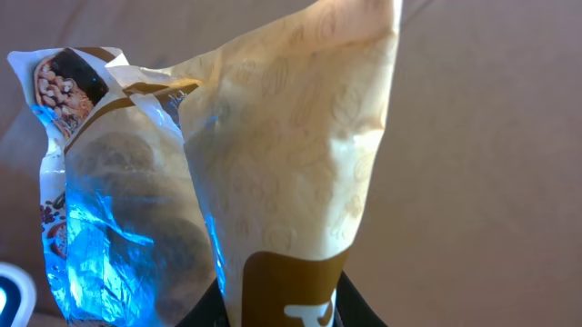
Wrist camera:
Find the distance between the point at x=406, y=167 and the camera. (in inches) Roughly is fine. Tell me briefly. Around 10 inches.
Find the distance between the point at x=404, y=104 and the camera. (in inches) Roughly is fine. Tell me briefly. Around 8 inches.
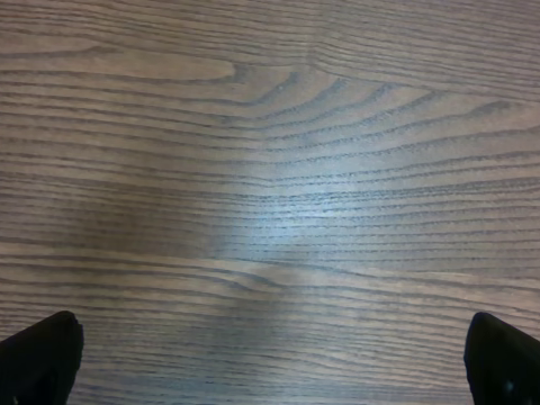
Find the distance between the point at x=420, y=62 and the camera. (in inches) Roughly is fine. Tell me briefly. Around 10 inches.
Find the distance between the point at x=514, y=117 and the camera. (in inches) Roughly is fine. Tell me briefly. Around 10 inches.
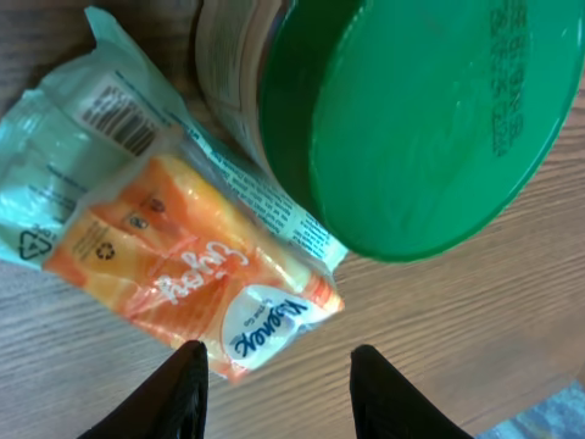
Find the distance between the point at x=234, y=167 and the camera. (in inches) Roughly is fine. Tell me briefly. Around 5 inches.
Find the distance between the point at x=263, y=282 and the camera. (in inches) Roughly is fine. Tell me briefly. Around 5 inches.
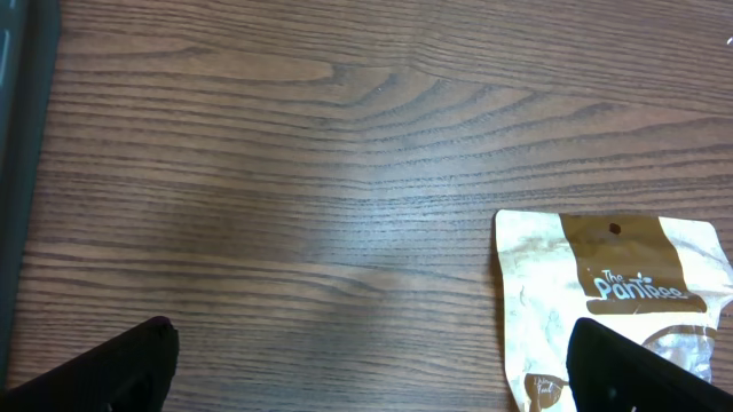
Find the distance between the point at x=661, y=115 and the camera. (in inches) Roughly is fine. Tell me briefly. Around 10 inches.
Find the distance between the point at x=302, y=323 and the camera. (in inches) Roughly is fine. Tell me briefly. Around 9 inches.
